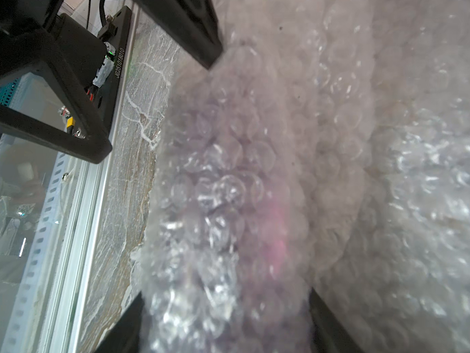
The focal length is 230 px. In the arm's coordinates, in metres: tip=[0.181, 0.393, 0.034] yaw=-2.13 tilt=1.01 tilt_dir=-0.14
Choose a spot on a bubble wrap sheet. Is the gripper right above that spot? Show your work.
Bubble wrap sheet: pixel (420, 230)
Where the gripper would land: (253, 285)
Offset right in the image ≈ 0.070 m
Offset up in the image ≈ 0.020 m
Image right, in the arm's axes = (cos(yaw), sin(yaw)) = (cos(-2.13), sin(-2.13)) = (-0.531, -0.848)
Image up, in the arm's axes = (-sin(yaw), cos(yaw)) = (0.848, -0.531)
Move = offset right · image right + offset up · image up = 0.070 · (-0.531, -0.848) + 0.020 · (0.848, -0.531) = (-0.020, -0.070) m
New position = tip + move = (0.181, 0.393) + (-0.020, -0.070) = (0.161, 0.323) m
Length of the move = √((-0.020)² + (-0.070)²) = 0.073 m
Lined up (within 0.02 m)? 0.073 ≥ 0.02, so no
